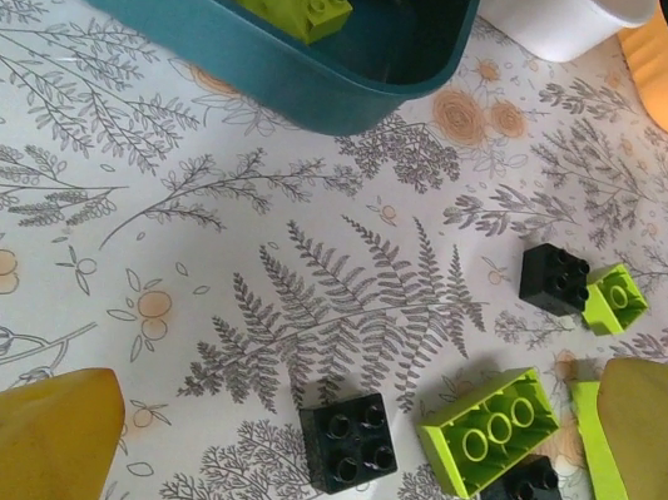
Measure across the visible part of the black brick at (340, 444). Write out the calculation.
Real span ≈ 3.5 cm
Endpoints: (306, 453), (389, 434)
Span in pixels = sqrt((389 - 306)^2 + (453 - 434)^2) = 85 px
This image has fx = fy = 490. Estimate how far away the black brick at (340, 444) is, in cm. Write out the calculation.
Distance from the camera = focal length * real span / span in pixels = 490 * 3.5 / 85 = 20.2 cm
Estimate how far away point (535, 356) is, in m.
0.271
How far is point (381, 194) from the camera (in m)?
0.266
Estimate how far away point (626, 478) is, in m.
0.087
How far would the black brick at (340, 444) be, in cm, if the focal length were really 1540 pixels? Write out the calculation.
Distance from the camera = focal length * real span / span in pixels = 1540 * 3.5 / 85 = 63.4 cm
